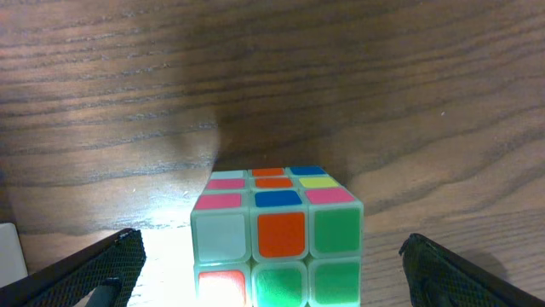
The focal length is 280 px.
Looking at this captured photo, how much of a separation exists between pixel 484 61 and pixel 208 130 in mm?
148

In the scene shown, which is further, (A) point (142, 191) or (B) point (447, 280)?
(A) point (142, 191)

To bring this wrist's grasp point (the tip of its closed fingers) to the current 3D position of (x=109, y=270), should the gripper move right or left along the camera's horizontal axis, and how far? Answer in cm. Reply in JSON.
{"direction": "left", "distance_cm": 4.6}

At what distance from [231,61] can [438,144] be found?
0.12m

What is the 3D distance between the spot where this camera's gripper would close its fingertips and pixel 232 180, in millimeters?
39

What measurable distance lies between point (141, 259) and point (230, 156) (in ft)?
0.20

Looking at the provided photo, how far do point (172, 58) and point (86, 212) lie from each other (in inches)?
3.53

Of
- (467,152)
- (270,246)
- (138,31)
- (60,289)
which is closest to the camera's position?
(60,289)

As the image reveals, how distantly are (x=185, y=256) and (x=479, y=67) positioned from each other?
0.608ft

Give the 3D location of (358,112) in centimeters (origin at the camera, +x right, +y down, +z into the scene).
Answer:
(4.6, -2.1, 14.3)

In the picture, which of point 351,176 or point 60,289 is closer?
point 60,289

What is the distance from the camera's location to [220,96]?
5.36 inches

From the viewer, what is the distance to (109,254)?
0.265ft

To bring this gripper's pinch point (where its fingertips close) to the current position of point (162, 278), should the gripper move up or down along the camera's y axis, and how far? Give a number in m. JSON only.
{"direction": "down", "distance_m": 0.033}

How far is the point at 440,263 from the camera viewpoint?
0.241 ft

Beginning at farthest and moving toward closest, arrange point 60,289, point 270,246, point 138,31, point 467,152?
point 467,152 → point 138,31 → point 270,246 → point 60,289

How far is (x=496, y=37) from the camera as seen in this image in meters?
0.14

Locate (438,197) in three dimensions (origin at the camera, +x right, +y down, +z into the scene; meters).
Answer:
(0.094, 0.025, 0.153)

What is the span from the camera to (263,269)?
0.09 meters

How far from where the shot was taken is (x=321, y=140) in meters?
0.14

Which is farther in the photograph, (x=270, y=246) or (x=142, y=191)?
(x=142, y=191)

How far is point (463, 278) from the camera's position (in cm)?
6.5

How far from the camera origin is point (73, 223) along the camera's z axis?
0.14 metres

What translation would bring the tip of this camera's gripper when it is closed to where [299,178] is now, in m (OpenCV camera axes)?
(0.013, -0.023, 0.027)

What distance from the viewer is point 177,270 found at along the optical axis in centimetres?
14.9

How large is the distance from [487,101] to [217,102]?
14.3 cm

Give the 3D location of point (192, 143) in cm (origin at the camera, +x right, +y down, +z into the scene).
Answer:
(-3.9, -0.4, 13.9)
